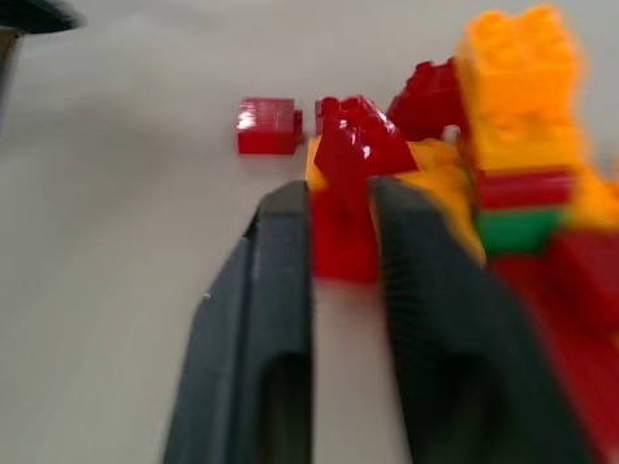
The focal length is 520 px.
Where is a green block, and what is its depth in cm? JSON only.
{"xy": [505, 230], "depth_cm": 16.7}
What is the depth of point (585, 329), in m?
0.147
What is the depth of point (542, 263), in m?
0.168
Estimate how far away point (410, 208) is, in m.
0.080
